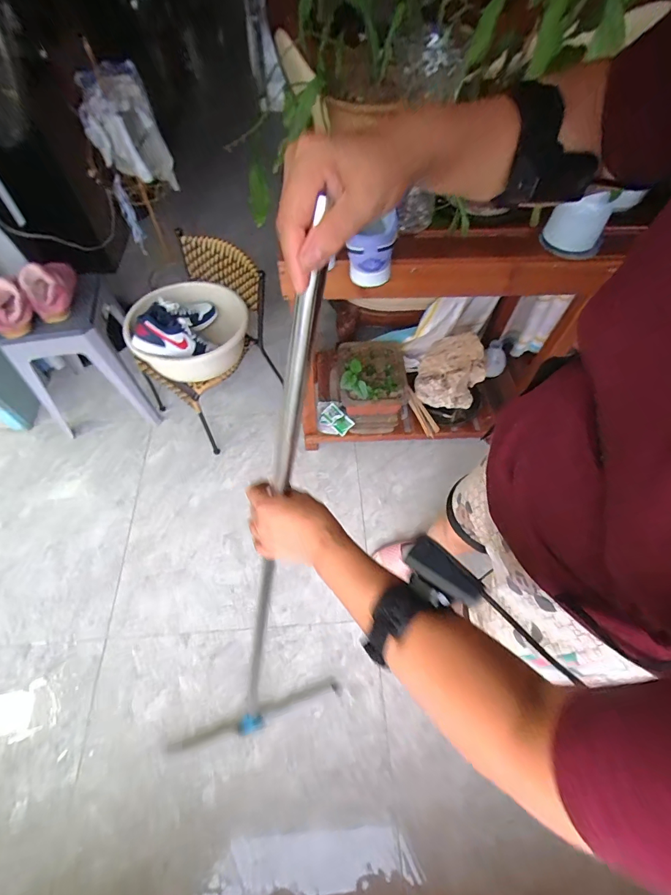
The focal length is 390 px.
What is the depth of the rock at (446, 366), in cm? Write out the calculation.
Edges: (464, 332), (464, 410)
True size ≈ 26.5 cm
Size in the image = 410 − 332 = 78 px
Depth = focal length × true size ÷ size in the image = 390 × 26.5 ÷ 78 = 132.5 cm
